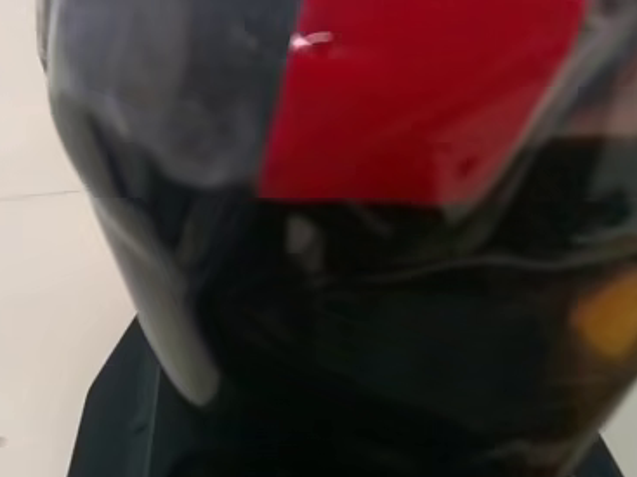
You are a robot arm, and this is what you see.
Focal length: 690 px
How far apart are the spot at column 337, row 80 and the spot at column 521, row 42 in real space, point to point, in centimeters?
approx. 3.0 centimeters
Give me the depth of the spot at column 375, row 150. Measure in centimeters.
approx. 8.3 centimeters
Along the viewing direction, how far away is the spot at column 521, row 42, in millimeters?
approx. 97 millimeters
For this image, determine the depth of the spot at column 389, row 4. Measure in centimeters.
approx. 8.7 centimeters
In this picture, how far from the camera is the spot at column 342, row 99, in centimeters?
approx. 8.3 centimeters
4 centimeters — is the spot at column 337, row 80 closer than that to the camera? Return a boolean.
false
